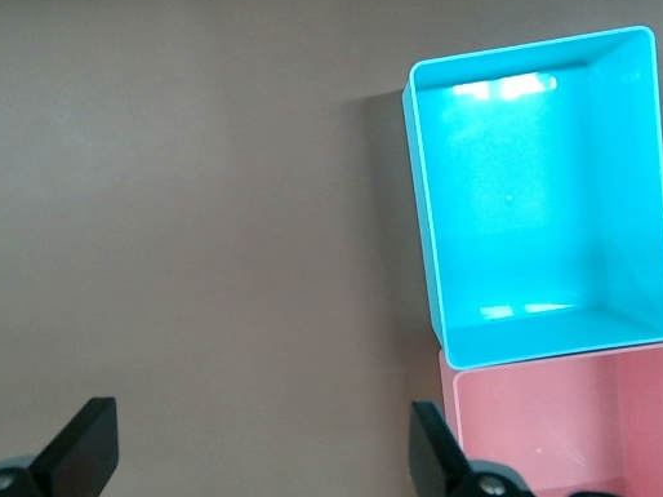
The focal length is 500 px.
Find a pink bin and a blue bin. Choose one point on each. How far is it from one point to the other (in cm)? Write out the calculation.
Pink bin: at (586, 421), depth ~ 64.0 cm
Blue bin: at (534, 138), depth ~ 60.7 cm
Offset in the image plane ~ 36.9 cm
Depth offset = 64.0 - 60.7 = 3.3 cm
Total distance = sqrt(offset in the image plane**2 + depth offset**2) = sqrt(36.9**2 + 3.3**2) = 37.0 cm
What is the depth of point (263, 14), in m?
0.597
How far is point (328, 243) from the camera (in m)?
0.625
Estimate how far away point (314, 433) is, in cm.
65.1
